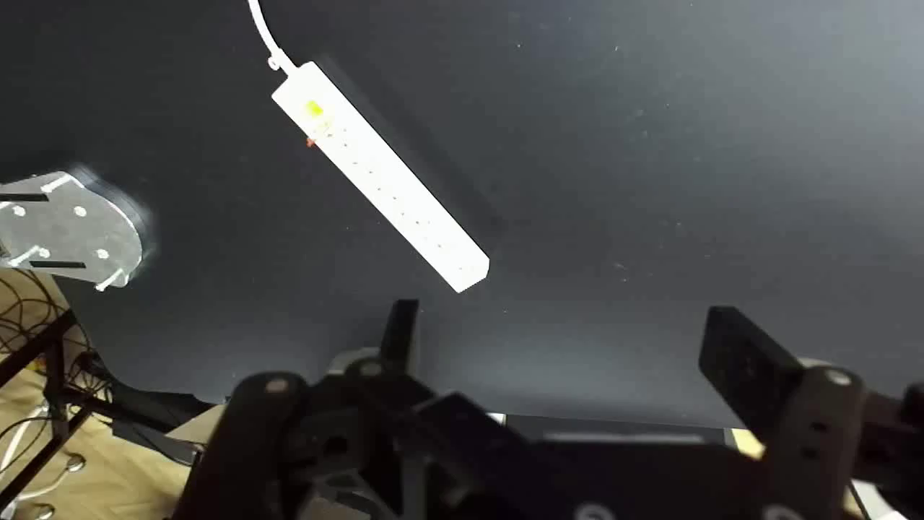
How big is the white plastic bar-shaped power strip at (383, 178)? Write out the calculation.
Physical size ≈ 33.3 cm
Edge pixels: (289, 76), (477, 281)
Size in the image = √((477 - 289)² + (281 - 76)²) = 278 px
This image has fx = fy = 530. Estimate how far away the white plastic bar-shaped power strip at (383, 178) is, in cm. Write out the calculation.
Depth = focal length × physical size / size in the image = 530 × 33.3 / 278 = 63.5 cm
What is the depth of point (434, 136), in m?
0.624
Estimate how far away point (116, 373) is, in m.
0.960
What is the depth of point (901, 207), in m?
0.601
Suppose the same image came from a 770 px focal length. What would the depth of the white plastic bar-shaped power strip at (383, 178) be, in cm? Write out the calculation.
Depth = focal length × physical size / size in the image = 770 × 33.3 / 278 = 92.2 cm
